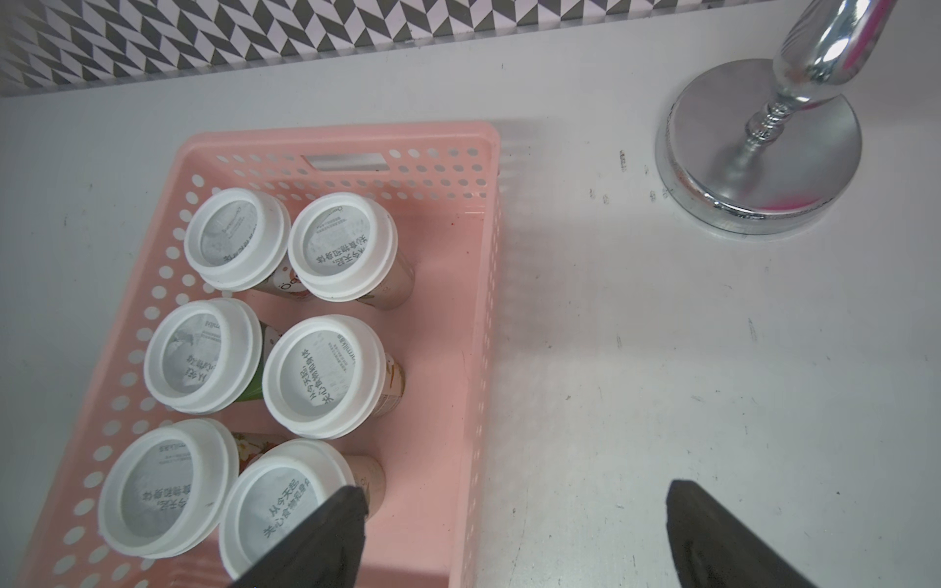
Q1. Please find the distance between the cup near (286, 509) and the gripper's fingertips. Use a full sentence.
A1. The separation between the fingertips and the cup near (286, 509) measures 157 mm.

